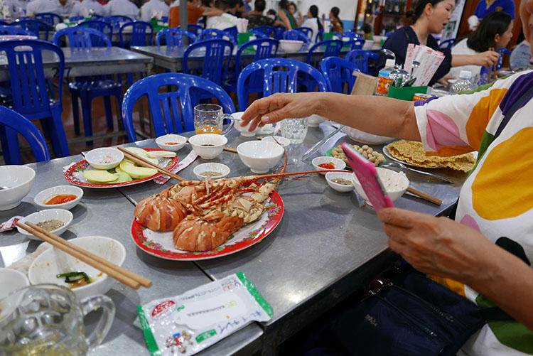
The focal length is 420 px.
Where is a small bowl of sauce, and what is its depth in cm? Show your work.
Location: (59, 197)
Opposite edges: (33, 201), (82, 194)
Span in pixels = √((82 − 33)² + (201 − 194)²) = 49 px
Physical span ≈ 8.8 cm
Depth = focal length × physical span / span in pixels = 420 × 8.8 / 49 = 75.4 cm
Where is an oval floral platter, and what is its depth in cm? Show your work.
Location: (227, 248)
Opposite edges: (140, 248), (281, 219)
Span in pixels = √((281 − 140)² + (248 − 219)²) = 144 px
Physical span ≈ 22.8 cm
Depth = focal length × physical span / span in pixels = 420 × 22.8 / 144 = 66.5 cm
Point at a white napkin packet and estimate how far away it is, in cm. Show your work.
Location: (201, 316)
Opposite edges: (144, 335), (262, 296)
Span in pixels = √((262 − 144)² + (335 − 296)²) = 124 px
Physical span ≈ 15.9 cm
Depth = focal length × physical span / span in pixels = 420 × 15.9 / 124 = 53.9 cm
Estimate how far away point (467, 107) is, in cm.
84.9
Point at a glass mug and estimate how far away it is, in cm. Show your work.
Location: (210, 119)
Opposite edges: (194, 114), (232, 125)
Span in pixels = √((232 − 194)² + (125 − 114)²) = 40 px
Physical span ≈ 9.9 cm
Depth = focal length × physical span / span in pixels = 420 × 9.9 / 40 = 104.0 cm
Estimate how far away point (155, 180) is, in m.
0.869
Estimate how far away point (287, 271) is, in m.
0.636
